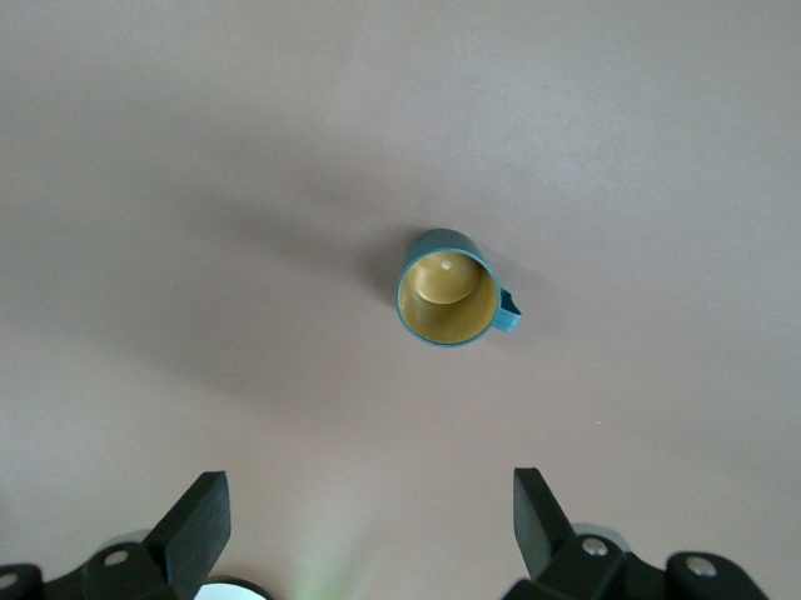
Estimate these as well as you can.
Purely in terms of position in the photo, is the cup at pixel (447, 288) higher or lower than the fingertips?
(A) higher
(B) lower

(A) higher

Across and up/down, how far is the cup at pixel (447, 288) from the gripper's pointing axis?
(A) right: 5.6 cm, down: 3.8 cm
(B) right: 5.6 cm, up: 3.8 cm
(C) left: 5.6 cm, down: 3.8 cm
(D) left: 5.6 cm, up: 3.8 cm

(B) right: 5.6 cm, up: 3.8 cm

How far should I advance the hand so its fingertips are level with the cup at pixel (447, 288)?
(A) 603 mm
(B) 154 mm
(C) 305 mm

(C) 305 mm

